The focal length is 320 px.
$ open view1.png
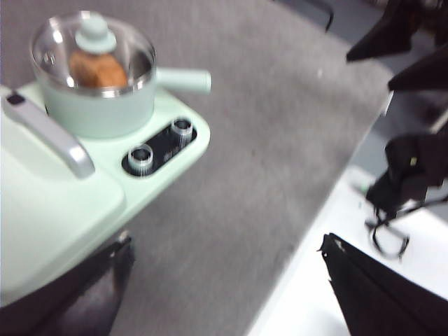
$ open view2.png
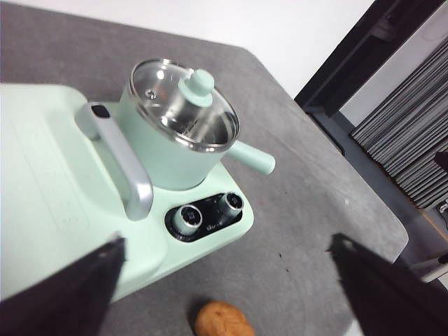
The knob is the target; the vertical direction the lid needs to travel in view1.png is down.
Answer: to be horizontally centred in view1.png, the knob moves right.
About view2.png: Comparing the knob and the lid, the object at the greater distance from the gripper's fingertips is the lid.
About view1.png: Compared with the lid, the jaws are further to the right in the image.
